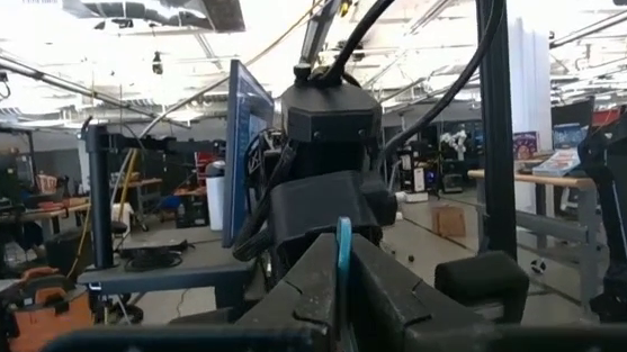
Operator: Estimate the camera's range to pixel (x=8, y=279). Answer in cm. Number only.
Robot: 355.9
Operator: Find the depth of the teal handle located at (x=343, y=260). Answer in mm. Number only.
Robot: 90
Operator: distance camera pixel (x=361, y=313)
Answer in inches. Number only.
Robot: 3.2
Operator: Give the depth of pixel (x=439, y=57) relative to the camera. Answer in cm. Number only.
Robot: 505.7
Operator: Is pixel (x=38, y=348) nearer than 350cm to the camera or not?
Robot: yes
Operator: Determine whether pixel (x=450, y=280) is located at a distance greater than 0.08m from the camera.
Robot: yes
